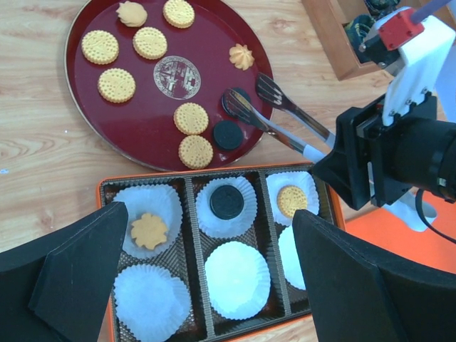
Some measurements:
Counting pixel columns from the left edge, does the tan cookie at pixel (148, 228) come after the middle column?
no

Should a planner that only sees the left half of the picture be able to grasp the golden cookie at pixel (98, 43)?
yes

Suppose the robot is aiming for the golden cookie at pixel (98, 43) but is positioned above the black cookie at pixel (226, 202) by mistake. To fix this, should it move left or right?
left

